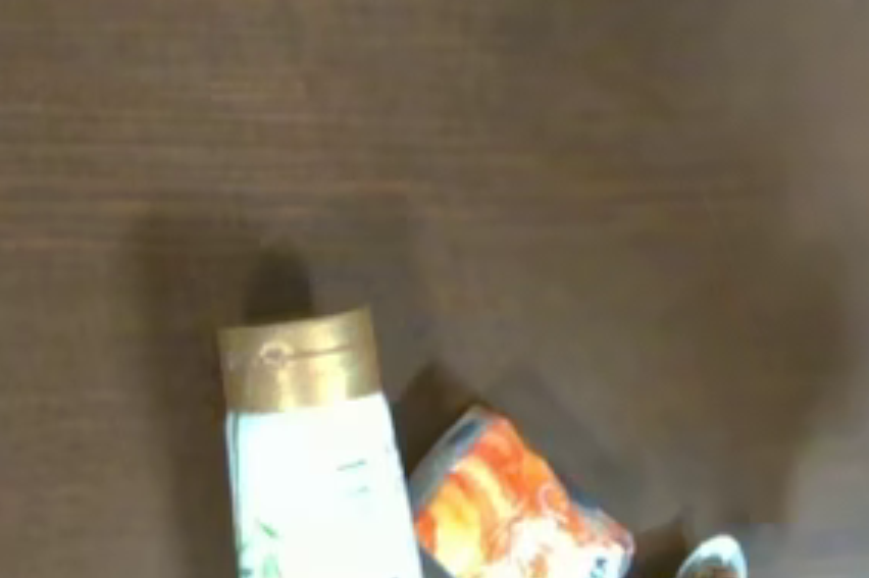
Prompt: To slide the gold cap @ <298, 365> toward the small orange packet @ <530, 548>, which way should I push it, left or right, from the camera's view?
Response: right

Prompt: If you wanted to hide one of these under the other, which would go on top, the gold cap @ <298, 365> or the small orange packet @ <530, 548>?
Response: the small orange packet

Prompt: From this camera angle, which side of the gold cap @ <298, 365> should you avoid searching to find the small orange packet @ <530, 548>: left or right?
Response: left

Prompt: Would a photo of the gold cap @ <298, 365> taken from the same distance as one of the small orange packet @ <530, 548> show it smaller?
Response: yes

